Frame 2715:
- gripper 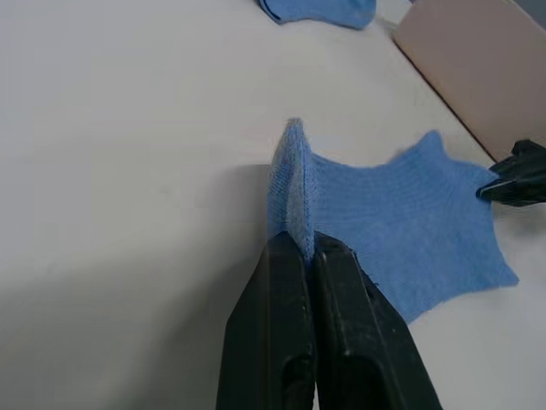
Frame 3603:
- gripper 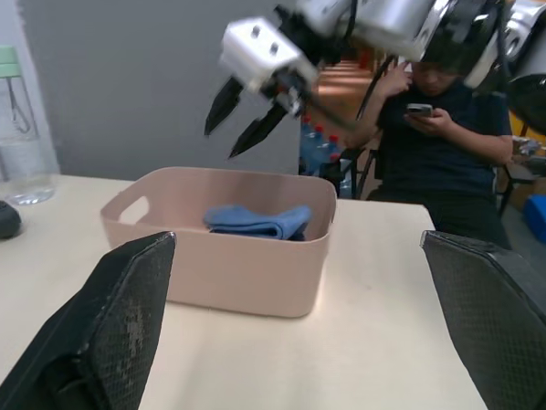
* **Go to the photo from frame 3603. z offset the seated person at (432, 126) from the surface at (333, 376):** 86.5 centimetres.
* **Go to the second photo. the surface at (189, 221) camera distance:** 49.5 centimetres.
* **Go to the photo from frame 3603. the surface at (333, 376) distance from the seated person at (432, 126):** 105.4 centimetres.
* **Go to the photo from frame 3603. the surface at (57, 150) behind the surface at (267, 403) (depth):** 53.8 centimetres.
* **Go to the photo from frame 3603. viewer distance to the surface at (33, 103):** 74.3 centimetres.
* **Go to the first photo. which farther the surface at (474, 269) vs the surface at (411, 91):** The surface at (411, 91).
